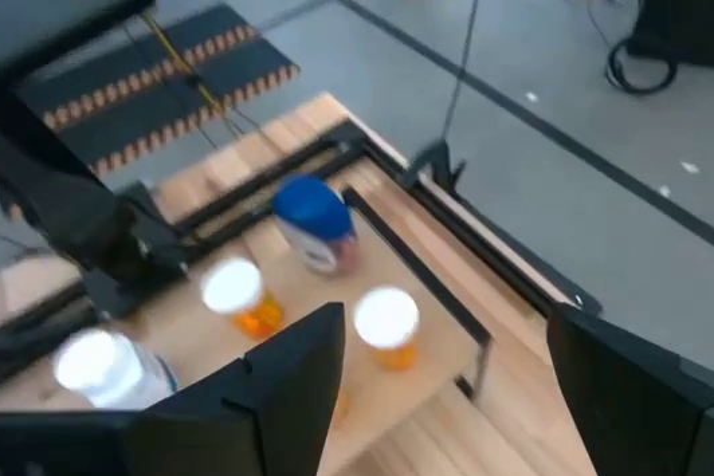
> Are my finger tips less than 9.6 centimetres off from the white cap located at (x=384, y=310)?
No.
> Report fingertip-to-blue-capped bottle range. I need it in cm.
Approximately 24.7 centimetres.
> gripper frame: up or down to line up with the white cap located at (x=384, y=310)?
Down.
